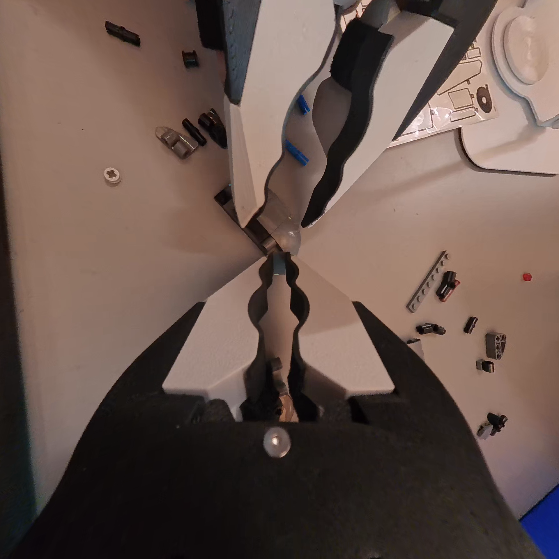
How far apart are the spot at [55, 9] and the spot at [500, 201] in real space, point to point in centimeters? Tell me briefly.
The distance from the spot at [55, 9] to the spot at [500, 201] is 36.1 centimetres.
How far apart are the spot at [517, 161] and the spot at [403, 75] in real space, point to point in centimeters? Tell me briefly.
The distance from the spot at [517, 161] to the spot at [403, 75] is 23.7 centimetres.
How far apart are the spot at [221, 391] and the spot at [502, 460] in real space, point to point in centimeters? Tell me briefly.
The distance from the spot at [221, 391] to the spot at [502, 460] is 31.3 centimetres.
